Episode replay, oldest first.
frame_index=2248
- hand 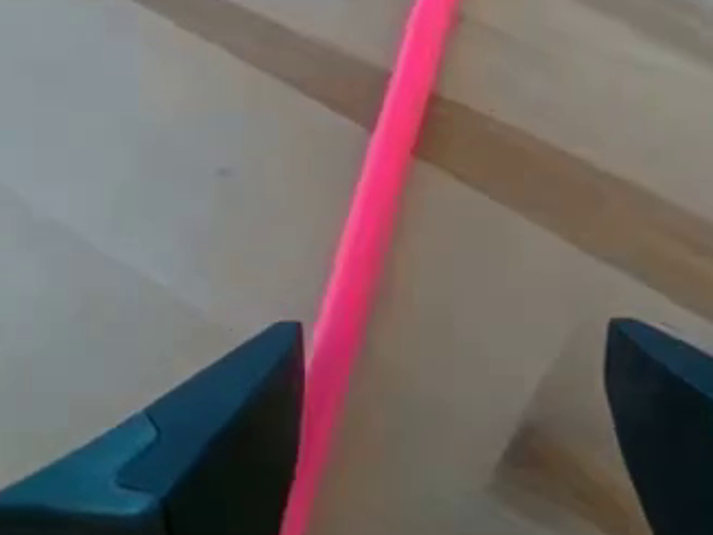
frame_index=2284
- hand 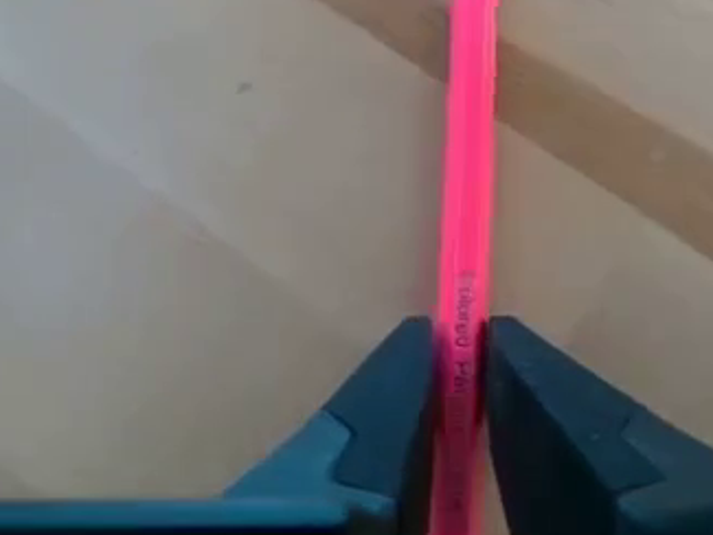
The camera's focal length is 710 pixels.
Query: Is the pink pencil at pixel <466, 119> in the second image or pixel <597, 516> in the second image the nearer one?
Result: pixel <597, 516> in the second image
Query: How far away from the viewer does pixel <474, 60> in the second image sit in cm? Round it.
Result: 11
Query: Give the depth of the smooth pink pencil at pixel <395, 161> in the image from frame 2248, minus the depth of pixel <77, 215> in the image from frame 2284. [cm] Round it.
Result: 2
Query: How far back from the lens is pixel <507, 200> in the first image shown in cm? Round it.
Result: 13
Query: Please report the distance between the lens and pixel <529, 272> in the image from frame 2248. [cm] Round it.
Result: 13
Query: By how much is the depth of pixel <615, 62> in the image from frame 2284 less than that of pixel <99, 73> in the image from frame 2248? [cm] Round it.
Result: 3
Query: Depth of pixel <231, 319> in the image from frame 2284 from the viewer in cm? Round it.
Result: 11
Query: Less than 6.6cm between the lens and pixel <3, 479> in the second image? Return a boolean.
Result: false
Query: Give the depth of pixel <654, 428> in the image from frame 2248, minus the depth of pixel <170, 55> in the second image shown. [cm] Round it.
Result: -3
